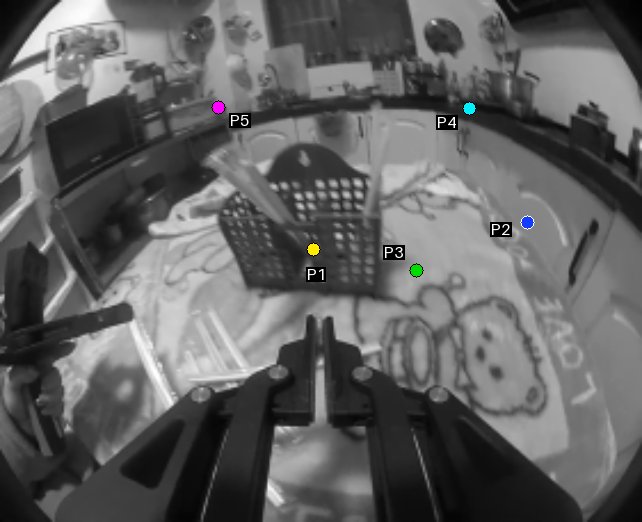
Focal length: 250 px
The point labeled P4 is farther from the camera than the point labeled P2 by 21.5 cm.
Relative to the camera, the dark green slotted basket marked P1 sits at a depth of 25.6 cm.
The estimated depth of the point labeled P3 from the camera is 30.0 cm.
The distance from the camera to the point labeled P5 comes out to 128.2 cm.
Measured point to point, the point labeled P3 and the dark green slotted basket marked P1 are 14.0 cm apart.
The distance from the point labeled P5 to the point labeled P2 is 170.7 cm.
